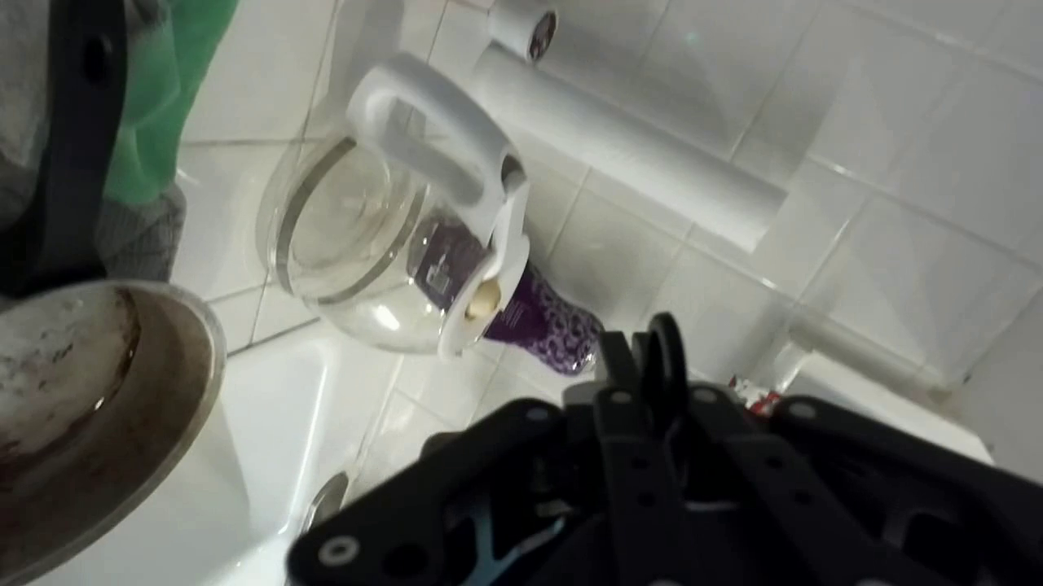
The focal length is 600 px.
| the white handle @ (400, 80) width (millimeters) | 55 |
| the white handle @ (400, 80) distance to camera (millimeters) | 342 |
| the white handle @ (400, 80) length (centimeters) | 11 |
